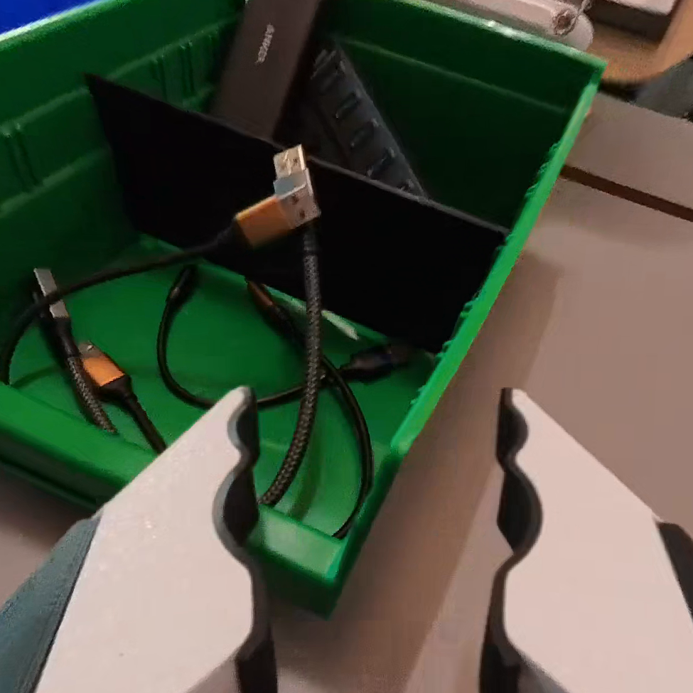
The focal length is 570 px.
- Of the two, pixel 61,635 and pixel 337,406, which one is farther back?
= pixel 337,406
- Give me the range from the camera to pixel 213,168. Answer in inches. Number only.
= 11.0
- Estimate the camera's range to pixel 449,524. Answer in inches. Number only.
= 8.9
- What is the distance between pixel 89,122 and pixel 213,168, measured point to point (inches)? Number only.
= 2.4
- In terms of distance from the camera, by what margin does pixel 279,297 exceed pixel 513,668 (inches)? Number only.
= 9.9
- I'd like the distance from the camera to pixel 89,122. Answer in inches. Number only.
= 11.4
